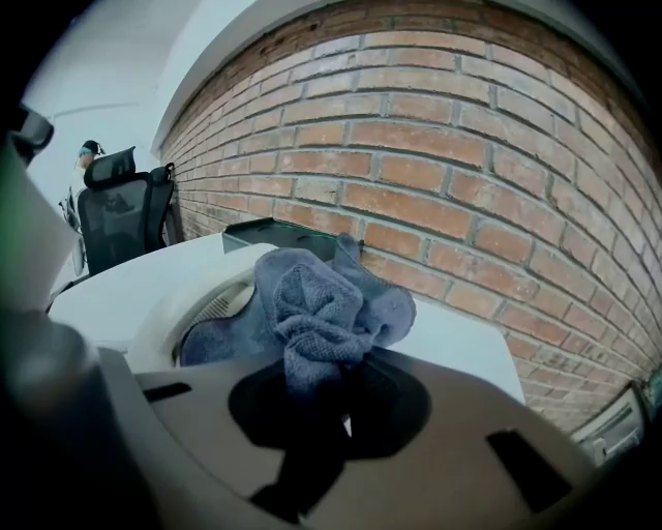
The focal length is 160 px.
**Question:** Where in the image do you see the cloth, and how far from the camera (in m)? Answer None if you can't see it.
**Answer:** (322, 300), 0.085 m

**Question:** depth check: point (448, 285) vs point (344, 325), which is farther
**Answer:** Point (448, 285).

